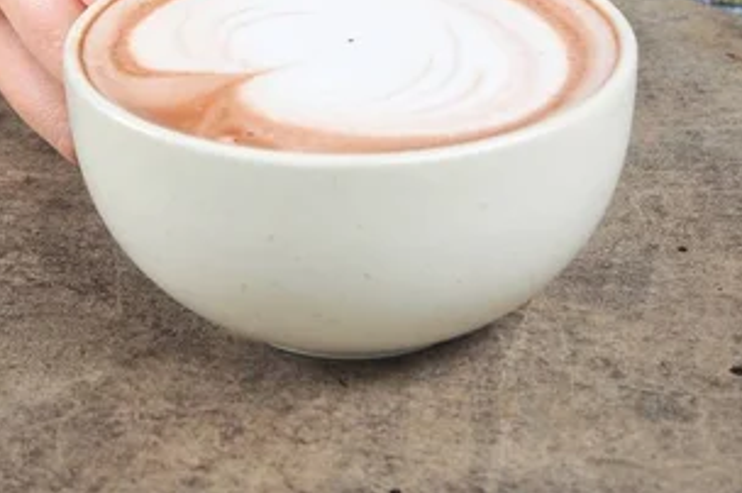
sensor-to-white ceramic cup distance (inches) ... 18.4
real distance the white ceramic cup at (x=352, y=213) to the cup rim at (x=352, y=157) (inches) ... 0.4
